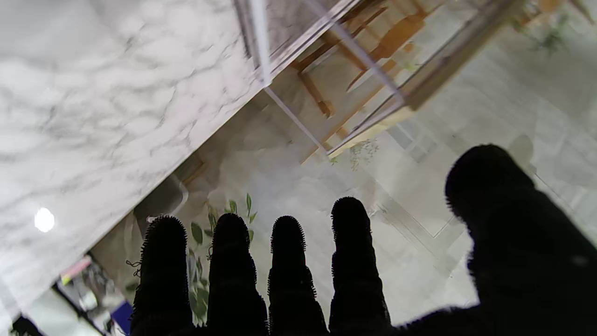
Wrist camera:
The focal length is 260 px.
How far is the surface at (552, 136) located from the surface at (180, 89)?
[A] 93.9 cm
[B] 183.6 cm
A
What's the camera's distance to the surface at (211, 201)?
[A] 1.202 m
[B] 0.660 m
B
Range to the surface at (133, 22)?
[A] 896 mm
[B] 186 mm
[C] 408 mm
B
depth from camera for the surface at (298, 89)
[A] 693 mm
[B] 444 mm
A
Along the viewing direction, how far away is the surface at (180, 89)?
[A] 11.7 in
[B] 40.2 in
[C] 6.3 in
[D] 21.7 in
A
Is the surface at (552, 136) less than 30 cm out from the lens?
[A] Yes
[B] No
B
